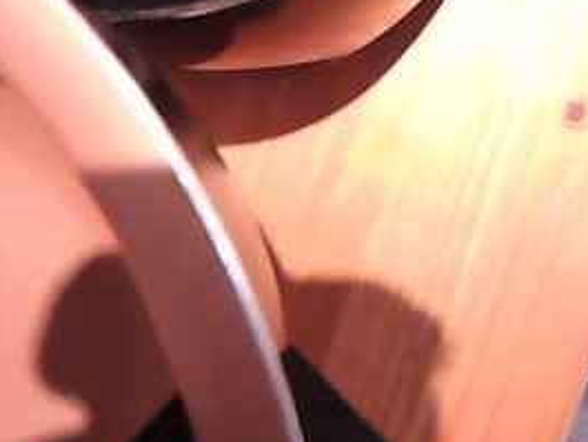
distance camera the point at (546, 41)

34.5 centimeters.

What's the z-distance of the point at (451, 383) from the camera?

36.3 centimeters.

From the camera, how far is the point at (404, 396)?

36.5 centimeters.

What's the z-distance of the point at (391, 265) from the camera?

35.9 centimeters.

